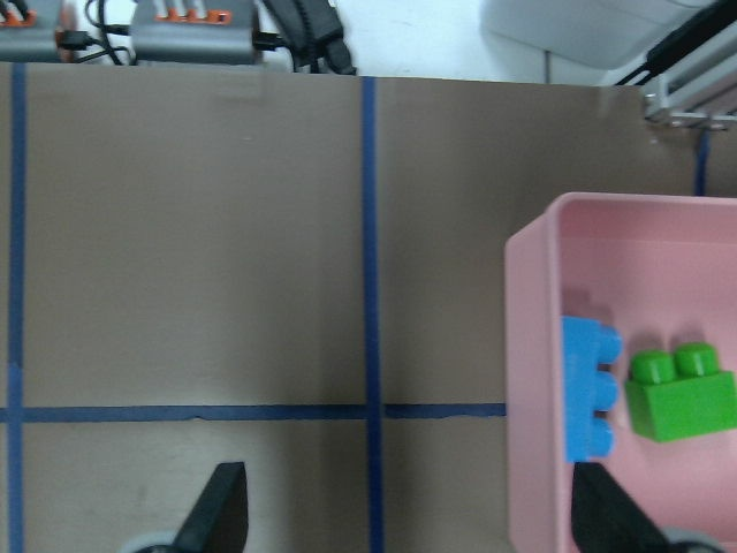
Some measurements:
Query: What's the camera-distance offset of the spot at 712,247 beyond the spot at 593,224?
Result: 5.2 cm
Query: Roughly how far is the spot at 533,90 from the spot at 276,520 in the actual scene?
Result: 36.0 cm
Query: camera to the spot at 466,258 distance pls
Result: 38.6 cm
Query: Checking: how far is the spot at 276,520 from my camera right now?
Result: 36.8 cm
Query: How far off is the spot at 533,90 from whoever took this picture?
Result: 39.7 cm
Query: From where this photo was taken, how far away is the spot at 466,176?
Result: 38.9 cm
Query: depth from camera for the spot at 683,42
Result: 36.2 cm
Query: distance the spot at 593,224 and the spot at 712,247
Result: 12.3 cm
